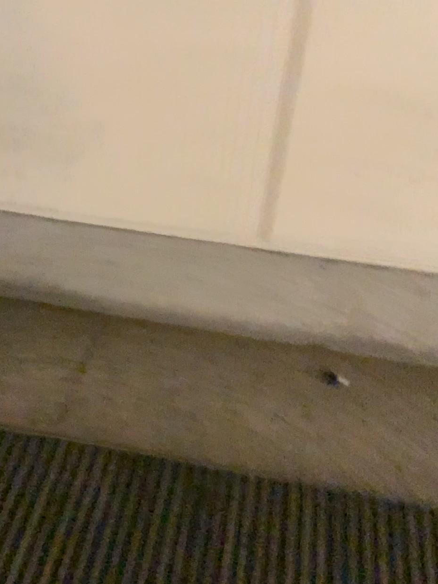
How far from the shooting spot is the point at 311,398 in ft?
6.33

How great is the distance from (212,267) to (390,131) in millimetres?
554

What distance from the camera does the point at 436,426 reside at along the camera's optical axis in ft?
6.19

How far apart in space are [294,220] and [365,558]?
80 centimetres

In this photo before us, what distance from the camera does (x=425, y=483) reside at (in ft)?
5.76

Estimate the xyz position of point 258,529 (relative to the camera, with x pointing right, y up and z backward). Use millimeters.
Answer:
(85, -507, -1602)

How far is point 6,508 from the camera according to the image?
1569mm

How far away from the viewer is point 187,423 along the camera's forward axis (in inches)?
71.6

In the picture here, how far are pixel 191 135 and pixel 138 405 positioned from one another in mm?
657

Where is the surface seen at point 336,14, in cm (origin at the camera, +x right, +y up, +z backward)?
(24, 56, -159)

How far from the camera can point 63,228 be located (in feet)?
6.45

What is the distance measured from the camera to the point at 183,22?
1.63 metres

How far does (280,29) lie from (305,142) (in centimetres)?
26

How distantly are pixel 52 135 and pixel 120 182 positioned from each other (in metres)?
0.19

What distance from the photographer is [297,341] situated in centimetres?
209

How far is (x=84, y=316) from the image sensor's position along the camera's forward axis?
2.11 m

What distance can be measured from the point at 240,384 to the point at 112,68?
0.82 m

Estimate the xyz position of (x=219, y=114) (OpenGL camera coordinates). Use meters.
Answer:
(0.00, 0.40, -1.75)
